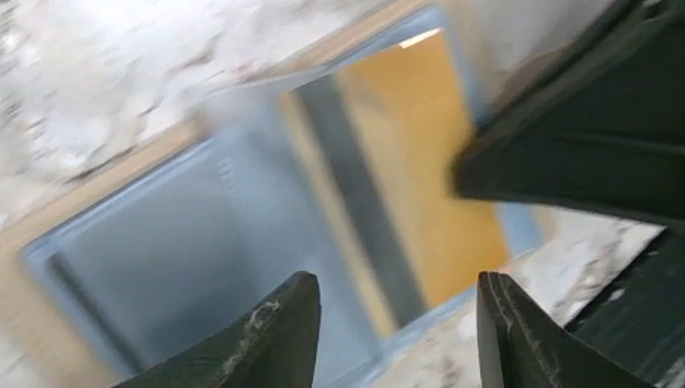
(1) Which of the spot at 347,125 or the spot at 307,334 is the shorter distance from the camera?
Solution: the spot at 307,334
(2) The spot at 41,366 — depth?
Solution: roughly 0.178 m
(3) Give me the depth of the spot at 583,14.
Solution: roughly 0.237 m
